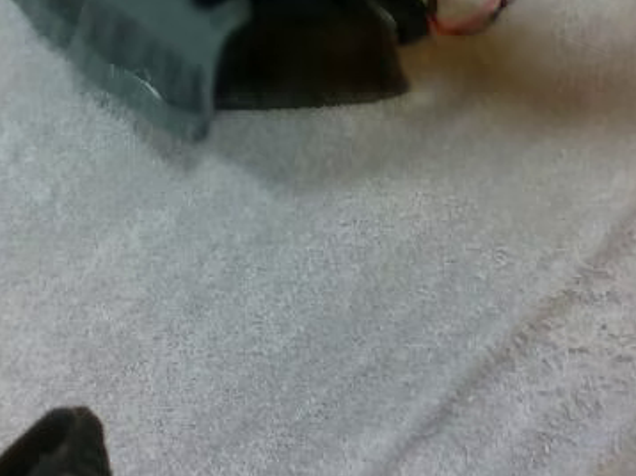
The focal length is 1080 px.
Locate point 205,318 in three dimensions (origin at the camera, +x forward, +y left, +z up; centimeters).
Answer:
(45.6, 4.7, -3.4)

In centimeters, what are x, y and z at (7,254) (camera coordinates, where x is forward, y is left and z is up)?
(47.1, 13.3, -0.7)

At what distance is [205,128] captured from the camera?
525 millimetres

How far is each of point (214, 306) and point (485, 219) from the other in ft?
0.44

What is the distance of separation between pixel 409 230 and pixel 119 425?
157mm

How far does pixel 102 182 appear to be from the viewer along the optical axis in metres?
0.50

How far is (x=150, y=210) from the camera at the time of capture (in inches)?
19.35

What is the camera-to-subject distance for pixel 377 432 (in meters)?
0.43

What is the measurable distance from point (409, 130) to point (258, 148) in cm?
7.6

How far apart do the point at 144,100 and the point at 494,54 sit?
0.19 meters

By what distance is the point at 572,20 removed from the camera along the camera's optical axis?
0.60 metres

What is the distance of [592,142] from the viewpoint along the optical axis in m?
0.54

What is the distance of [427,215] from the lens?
499 millimetres

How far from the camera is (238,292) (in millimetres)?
466

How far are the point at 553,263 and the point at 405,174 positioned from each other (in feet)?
0.27

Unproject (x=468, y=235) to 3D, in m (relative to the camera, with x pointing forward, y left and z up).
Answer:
(0.492, -0.069, 0.001)

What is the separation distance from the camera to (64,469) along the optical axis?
0.09 m

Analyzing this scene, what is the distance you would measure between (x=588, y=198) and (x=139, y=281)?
21.3 centimetres
